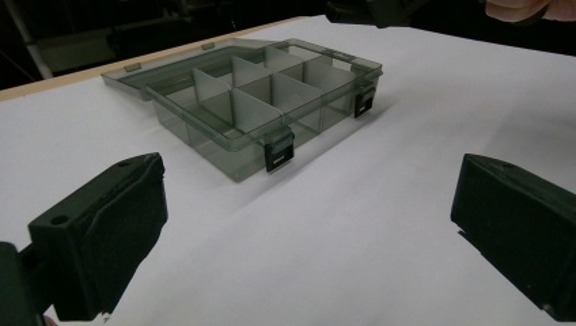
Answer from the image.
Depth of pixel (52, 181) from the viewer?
22.4 cm from the camera.
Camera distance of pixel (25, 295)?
Around 4.5 cm.
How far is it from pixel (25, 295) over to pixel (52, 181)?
Close to 22.8 cm.
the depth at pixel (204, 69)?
Maybe 30.2 cm.
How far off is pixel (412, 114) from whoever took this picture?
About 31.0 cm from the camera.
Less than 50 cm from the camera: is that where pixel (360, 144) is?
Yep.
